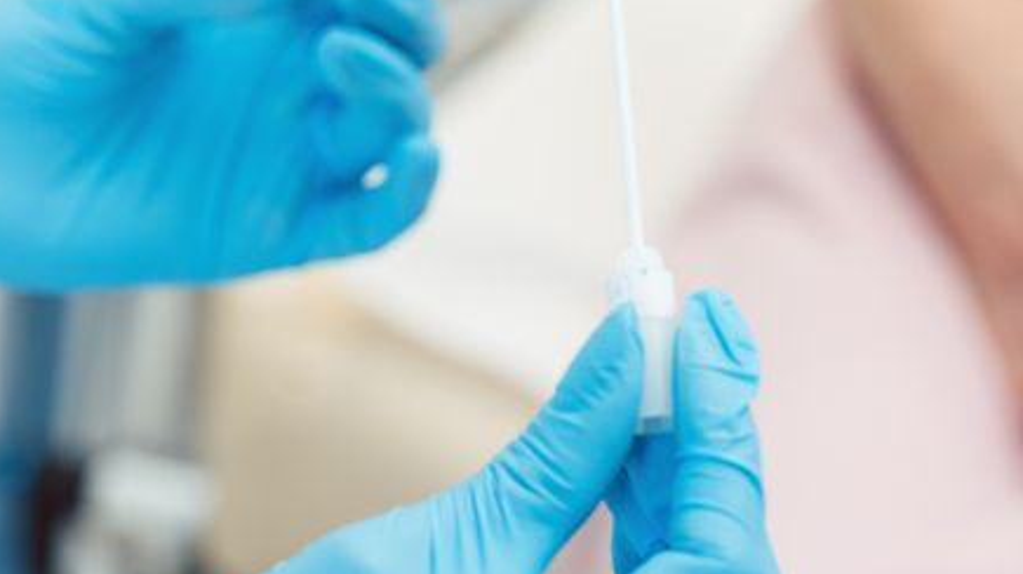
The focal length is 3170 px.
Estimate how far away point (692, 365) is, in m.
0.599
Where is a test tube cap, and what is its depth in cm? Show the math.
Location: (654, 330)
Edge pixels: (640, 245), (662, 429)
Size in the image = √((662 − 640)² + (429 − 245)²) = 185 px
Real size ≈ 3.5 cm
Distance = focal length × real size / size in the image = 3170 × 3.5 / 185 = 60.0 cm
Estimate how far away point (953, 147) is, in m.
0.769
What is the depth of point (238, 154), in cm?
76.8
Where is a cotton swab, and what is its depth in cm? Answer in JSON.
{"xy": [638, 257], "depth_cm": 60.9}
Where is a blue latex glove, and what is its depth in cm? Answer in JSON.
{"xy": [104, 128], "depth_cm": 77.4}
